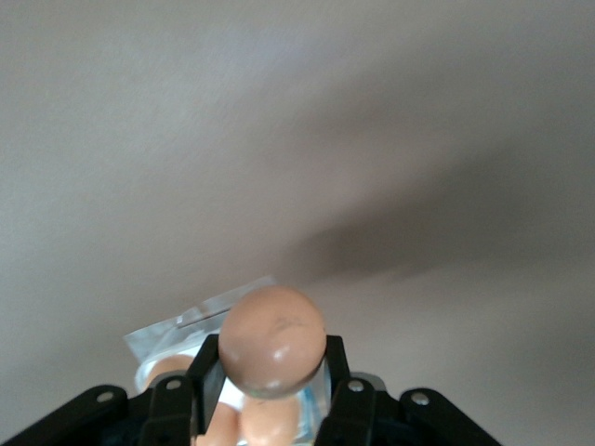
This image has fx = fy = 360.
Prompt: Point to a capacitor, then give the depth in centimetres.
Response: Not in view.

Prompt: Give a pixel on a brown egg, and its distance along the optical axis in centimetres.
Response: (274, 339), 13.4 centimeters

Prompt: So how far away from us is pixel (426, 284) in this picture?
Response: Approximately 24.9 centimeters.

